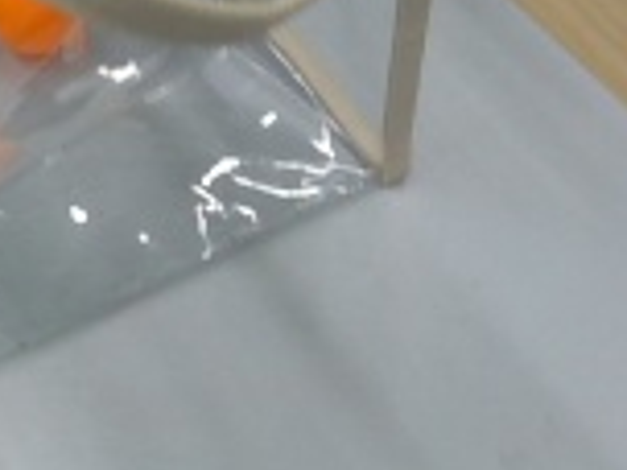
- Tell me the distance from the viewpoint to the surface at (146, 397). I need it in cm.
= 27.6
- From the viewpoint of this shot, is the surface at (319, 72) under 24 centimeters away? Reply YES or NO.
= NO
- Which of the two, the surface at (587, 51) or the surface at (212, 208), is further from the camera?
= surface at (587, 51)
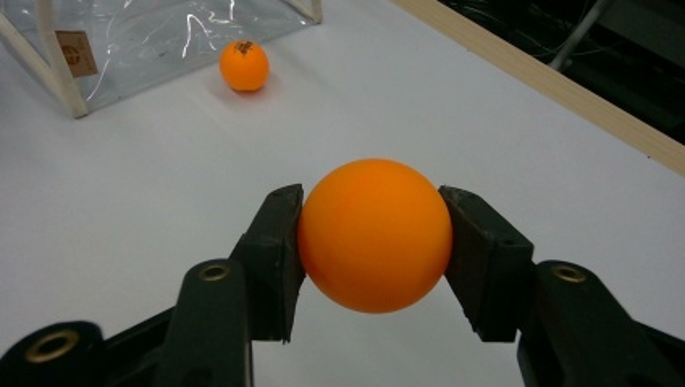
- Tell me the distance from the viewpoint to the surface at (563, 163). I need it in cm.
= 30.4
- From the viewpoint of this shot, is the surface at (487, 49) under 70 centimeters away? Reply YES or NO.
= YES
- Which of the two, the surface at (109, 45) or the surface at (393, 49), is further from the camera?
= surface at (393, 49)
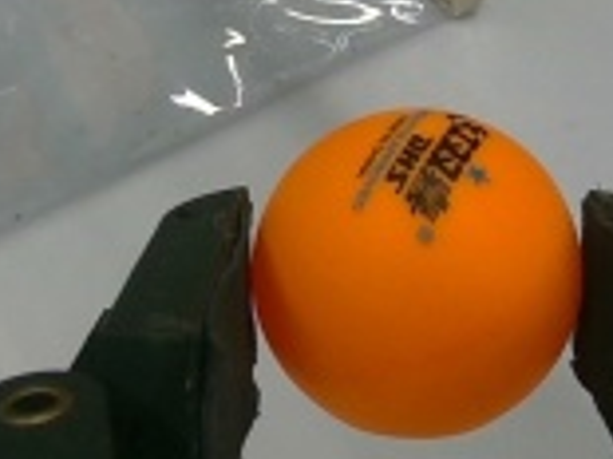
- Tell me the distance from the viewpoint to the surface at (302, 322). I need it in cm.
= 8.8
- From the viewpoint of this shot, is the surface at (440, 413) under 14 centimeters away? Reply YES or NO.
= YES
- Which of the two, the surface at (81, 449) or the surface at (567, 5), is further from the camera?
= surface at (567, 5)
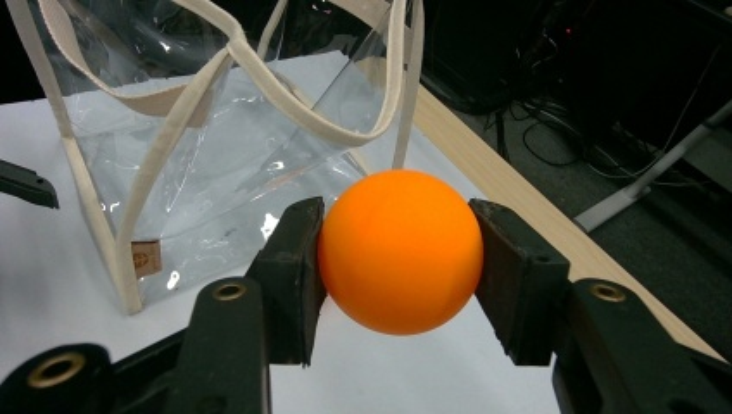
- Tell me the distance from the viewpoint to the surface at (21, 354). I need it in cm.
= 24.4
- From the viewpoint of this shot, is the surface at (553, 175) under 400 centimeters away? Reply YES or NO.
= YES
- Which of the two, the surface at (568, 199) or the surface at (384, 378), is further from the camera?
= surface at (568, 199)
